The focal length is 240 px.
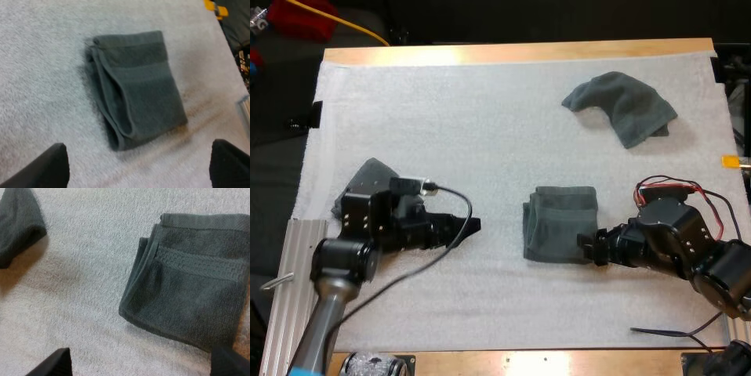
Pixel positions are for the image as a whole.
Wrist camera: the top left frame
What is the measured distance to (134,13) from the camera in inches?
17.28

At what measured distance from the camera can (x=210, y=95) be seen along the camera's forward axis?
0.513 m

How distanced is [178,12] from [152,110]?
290mm

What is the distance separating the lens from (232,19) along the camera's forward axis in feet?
3.829

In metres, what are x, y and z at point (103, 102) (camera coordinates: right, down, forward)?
(-0.036, 0.006, 0.317)

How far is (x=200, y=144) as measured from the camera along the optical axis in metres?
0.441

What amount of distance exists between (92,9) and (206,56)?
0.303 m

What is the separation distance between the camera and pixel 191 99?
1.529 ft

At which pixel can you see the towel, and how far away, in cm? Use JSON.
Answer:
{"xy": [137, 86], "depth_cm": 34.0}

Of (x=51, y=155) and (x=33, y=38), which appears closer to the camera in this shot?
(x=51, y=155)

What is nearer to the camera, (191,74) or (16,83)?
(16,83)

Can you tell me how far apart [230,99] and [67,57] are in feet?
1.338

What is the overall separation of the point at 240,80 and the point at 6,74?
0.558 meters

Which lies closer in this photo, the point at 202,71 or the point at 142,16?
the point at 142,16

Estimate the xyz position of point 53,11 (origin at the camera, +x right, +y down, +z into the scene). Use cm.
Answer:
(-10.6, -12.0, 32.9)

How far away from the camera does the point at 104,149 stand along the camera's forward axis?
0.311 m

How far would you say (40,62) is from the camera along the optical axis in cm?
29.4

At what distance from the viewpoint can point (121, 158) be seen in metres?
0.323
